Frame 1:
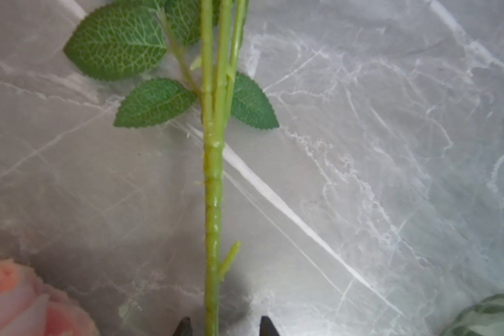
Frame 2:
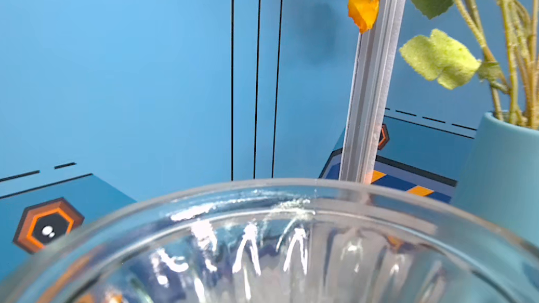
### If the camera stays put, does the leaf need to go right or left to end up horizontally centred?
left

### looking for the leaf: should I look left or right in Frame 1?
left

